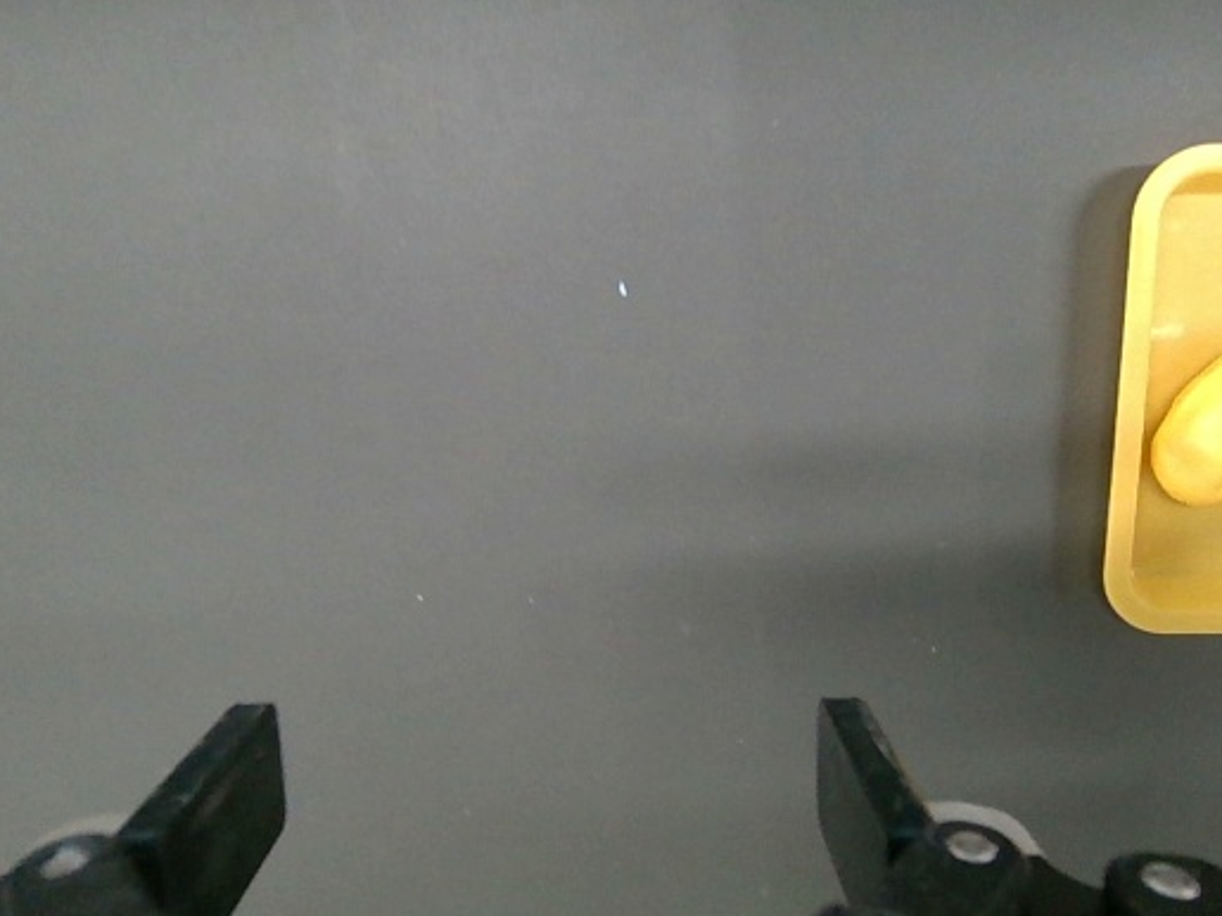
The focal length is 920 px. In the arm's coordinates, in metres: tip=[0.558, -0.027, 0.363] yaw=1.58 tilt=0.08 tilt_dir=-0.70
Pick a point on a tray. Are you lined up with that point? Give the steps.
Tray: at (1125, 544)
Going straight down, the gripper lands at: (628, 423)
Offset right in the image ~ 0.274 m
Offset up in the image ~ -0.066 m
Image right, in the arm's axes = (cos(yaw), sin(yaw)) = (cos(1.58), sin(1.58)) = (-0.009, 1.000)
Image up, in the arm's axes = (-sin(yaw), cos(yaw)) = (-1.000, -0.009)
Move = offset right * image right + offset up * image up = 0.274 * (-0.009, 1.000) + (-0.066) * (-1.000, -0.009) = (0.064, 0.275) m
Goal = tip + move = (0.558, -0.027) + (0.064, 0.275) = (0.622, 0.248) m
Length of the move = sqrt(0.064**2 + 0.275**2) = 0.282 m
Lined up (within 0.02 m)? 0.282 >= 0.02, so no
